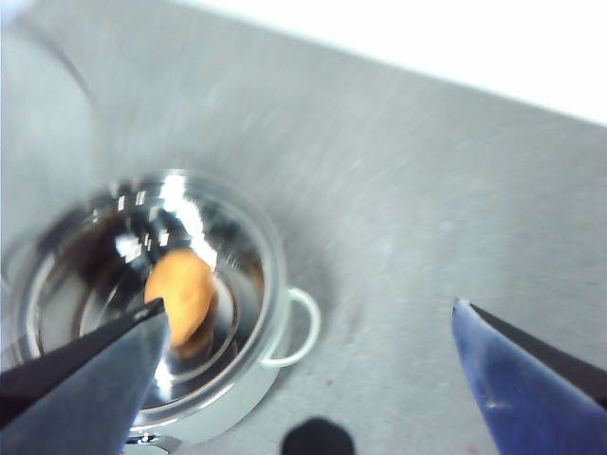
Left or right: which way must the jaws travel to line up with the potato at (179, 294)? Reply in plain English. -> To reach the potato at (179, 294), the hand has to go left.
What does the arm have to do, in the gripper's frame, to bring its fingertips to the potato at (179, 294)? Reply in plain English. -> The hand-frame displacement from the fingertips to the potato at (179, 294) is 12.3 cm left, 13.4 cm down and 23.8 cm forward.
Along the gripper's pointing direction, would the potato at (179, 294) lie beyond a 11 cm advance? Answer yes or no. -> yes
